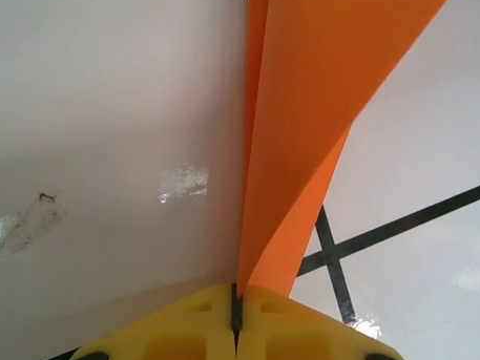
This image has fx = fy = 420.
Is the gripper more to the left than the paper near [338, 59] is?
Answer:
Yes
